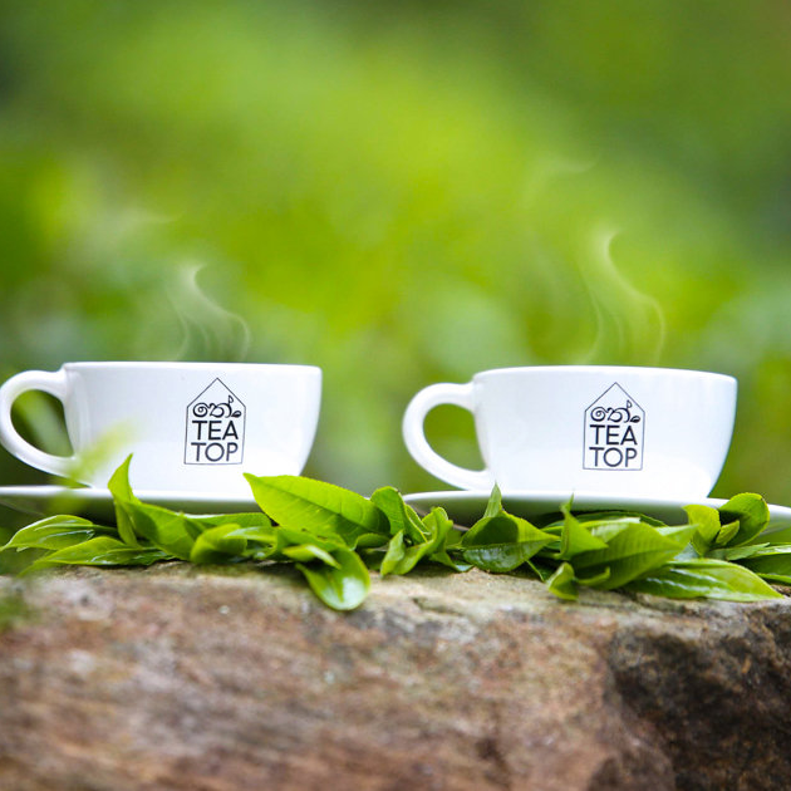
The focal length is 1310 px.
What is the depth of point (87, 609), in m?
0.374
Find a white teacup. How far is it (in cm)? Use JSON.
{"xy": [173, 421], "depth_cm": 49.7}
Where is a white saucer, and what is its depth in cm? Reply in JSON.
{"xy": [581, 502], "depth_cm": 45.9}
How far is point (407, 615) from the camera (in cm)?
39.1
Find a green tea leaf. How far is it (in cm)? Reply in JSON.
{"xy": [47, 535], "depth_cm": 45.9}
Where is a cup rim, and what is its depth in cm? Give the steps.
Pixel: (187, 365)
Opposite edges: (62, 365), (320, 368)
Span in the image = √((320 − 62)² + (368 − 365)²) = 258 px
Physical span ≈ 9.8 cm
Distance = focal length × physical span / span in the image = 1310 × 9.8 / 258 = 49.8 cm
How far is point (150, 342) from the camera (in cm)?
65.6
